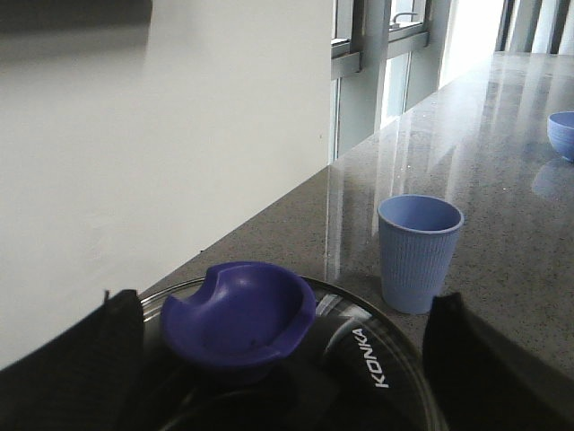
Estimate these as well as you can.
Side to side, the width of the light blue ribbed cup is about 7.1cm.
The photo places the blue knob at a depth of 18.3cm.
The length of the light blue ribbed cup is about 12.6cm.
